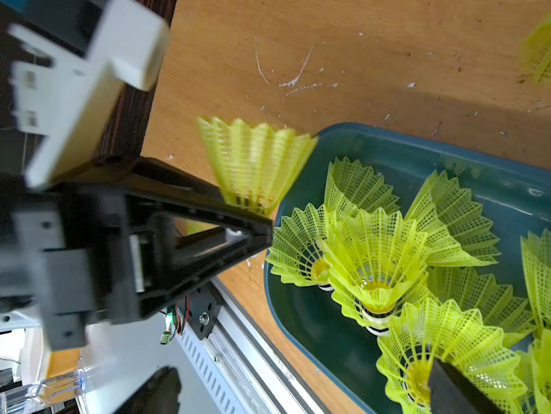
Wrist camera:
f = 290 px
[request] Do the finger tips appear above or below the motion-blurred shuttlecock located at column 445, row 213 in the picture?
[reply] below
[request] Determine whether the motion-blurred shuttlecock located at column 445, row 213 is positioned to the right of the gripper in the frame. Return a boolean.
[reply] true
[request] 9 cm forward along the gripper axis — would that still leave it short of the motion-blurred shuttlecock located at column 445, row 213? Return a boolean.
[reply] true
